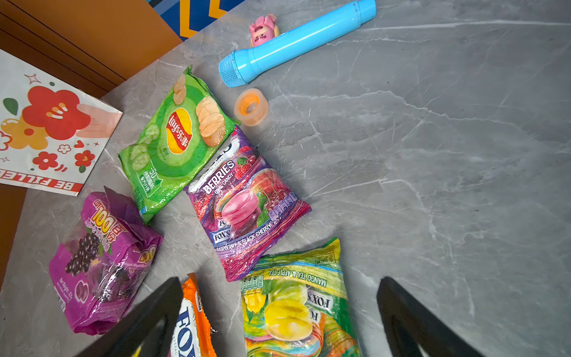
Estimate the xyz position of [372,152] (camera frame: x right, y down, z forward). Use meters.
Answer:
(0.110, -0.022, 0.234)

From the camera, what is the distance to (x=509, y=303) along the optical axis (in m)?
0.162

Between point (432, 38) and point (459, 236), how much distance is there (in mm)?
214

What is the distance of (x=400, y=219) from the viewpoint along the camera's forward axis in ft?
0.676

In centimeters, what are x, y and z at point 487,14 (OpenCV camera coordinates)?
(23.4, -16.6, 22.4)

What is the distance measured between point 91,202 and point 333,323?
0.375m

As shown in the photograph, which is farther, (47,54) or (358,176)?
(47,54)

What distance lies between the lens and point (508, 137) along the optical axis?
0.189 m

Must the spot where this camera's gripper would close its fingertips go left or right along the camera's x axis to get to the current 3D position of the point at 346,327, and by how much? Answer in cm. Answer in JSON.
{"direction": "right", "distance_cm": 6.1}

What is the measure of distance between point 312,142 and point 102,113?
0.480 meters

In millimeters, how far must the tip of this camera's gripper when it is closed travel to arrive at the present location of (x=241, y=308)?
192

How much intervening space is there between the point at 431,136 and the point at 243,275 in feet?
0.853

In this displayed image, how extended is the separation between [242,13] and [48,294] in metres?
0.663

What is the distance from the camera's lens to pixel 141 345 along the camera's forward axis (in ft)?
0.232

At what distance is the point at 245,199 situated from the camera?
9.94 inches

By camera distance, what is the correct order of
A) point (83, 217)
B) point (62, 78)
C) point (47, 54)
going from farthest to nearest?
point (62, 78)
point (47, 54)
point (83, 217)

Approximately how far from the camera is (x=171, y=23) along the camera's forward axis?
0.439 meters

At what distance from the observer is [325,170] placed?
25.0cm

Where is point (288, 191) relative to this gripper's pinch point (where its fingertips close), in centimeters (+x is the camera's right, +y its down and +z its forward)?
(1.2, -3.0, 14.5)

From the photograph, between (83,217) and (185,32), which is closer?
(83,217)

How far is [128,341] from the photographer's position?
0.063 meters

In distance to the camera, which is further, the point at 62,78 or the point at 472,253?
the point at 62,78

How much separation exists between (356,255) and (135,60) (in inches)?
24.60

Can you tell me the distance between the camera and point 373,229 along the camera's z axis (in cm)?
21.4

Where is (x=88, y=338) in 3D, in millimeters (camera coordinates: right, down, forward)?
(-319, 260, 335)

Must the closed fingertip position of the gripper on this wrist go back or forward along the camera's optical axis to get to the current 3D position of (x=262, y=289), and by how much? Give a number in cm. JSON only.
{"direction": "forward", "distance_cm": 12.8}

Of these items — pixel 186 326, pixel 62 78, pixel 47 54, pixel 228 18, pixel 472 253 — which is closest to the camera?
pixel 472 253
